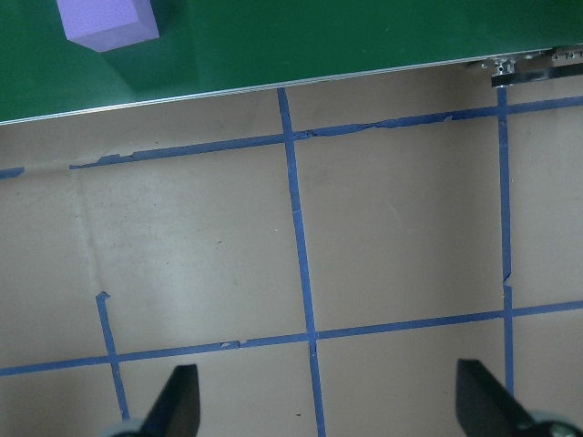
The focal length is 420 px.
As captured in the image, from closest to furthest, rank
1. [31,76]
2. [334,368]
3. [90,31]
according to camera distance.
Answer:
[90,31], [31,76], [334,368]

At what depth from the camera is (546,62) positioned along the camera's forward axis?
1.413 feet

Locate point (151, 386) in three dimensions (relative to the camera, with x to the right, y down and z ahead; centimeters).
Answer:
(-18.0, 21.1, 52.7)

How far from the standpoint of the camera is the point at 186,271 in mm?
499

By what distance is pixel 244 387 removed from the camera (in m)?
0.53

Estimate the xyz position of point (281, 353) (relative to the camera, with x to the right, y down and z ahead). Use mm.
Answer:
(-16, 167, 519)

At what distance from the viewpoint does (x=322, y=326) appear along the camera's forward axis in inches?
20.18

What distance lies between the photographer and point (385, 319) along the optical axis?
0.51 metres

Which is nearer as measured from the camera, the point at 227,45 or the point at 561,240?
the point at 227,45

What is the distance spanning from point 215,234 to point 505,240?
339 mm

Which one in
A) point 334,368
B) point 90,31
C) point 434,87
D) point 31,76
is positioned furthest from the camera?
point 334,368

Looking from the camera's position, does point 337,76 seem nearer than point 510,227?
Yes

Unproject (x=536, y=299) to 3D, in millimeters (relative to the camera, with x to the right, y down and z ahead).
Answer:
(291, 99, 508)

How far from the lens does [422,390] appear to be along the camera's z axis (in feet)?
1.74

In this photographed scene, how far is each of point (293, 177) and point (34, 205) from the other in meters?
0.30

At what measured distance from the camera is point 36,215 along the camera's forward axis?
485 millimetres

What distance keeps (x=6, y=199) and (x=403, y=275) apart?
468mm

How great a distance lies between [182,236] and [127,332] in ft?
0.46

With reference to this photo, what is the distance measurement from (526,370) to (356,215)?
0.965ft

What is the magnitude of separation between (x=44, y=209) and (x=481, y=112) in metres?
0.51

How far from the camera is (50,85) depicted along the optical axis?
1.274ft

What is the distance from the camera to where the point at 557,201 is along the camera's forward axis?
0.49 m

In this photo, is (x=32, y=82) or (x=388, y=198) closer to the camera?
(x=32, y=82)
